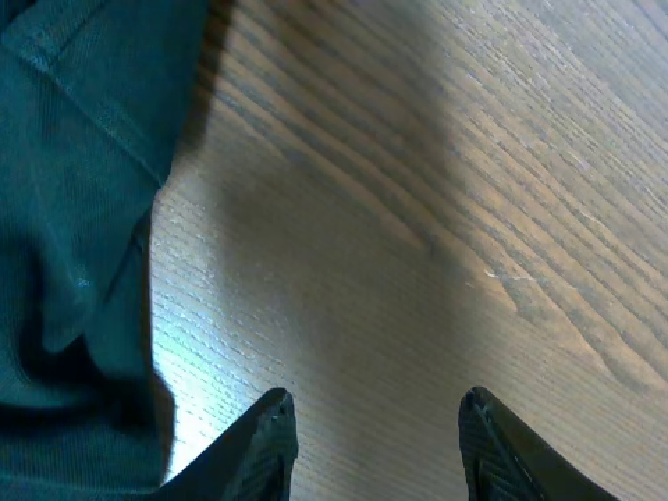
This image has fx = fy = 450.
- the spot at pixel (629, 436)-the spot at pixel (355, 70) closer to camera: the spot at pixel (355, 70)
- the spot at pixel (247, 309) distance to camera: 19 cm
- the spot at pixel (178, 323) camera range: 19 cm
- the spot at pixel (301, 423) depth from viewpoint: 20 cm
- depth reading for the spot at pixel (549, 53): 24 cm
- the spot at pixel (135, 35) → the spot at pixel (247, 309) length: 11 cm
